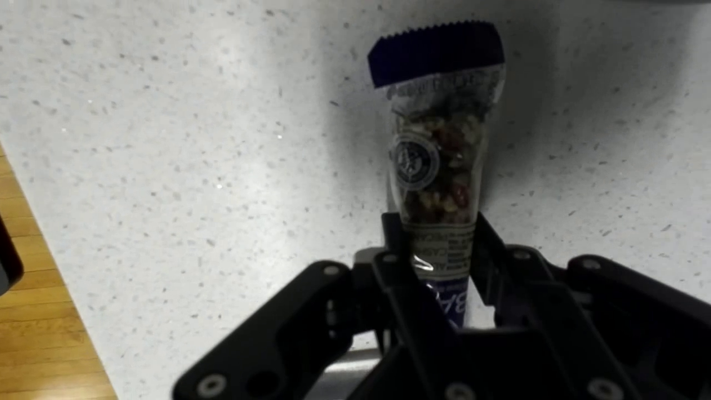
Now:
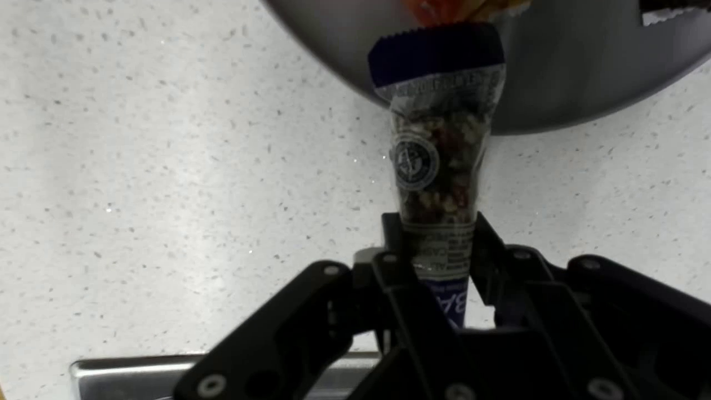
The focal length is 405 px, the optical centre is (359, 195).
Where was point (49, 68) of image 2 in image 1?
[142, 16]
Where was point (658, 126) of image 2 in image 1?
out of view
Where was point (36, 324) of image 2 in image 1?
[153, 332]
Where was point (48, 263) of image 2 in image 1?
[159, 258]
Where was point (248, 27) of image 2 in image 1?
out of view
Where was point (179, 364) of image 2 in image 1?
hidden
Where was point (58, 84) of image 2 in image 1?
[153, 34]
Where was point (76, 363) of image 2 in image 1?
hidden
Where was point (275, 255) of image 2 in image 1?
hidden
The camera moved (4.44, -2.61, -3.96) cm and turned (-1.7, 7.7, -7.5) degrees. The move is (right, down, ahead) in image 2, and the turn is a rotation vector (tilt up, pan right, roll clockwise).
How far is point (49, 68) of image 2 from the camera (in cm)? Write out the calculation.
Match in image 1: (142, 16)
Lens distortion: small
With the camera's turn undone = (142, 16) rotated by (1.7, -7.7, 7.5) degrees = (92, -48)
Parallax in y = -48 - 68 = -116 px
Pixels from centre = -48 - 195 = -243 px
Depth = (focal length * move down - pixels from centre * move ahead) / parallax = (405 * (-2.61) - (-243) * (-3.96)) / (-116) = (-1057.05 - 962.28) / (-116) = -2019.33 / (-116) = 17.4 cm
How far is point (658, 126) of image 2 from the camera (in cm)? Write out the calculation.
Match in image 1: out of view, so can't triangulate
Depth by eye: about 21.5 cm
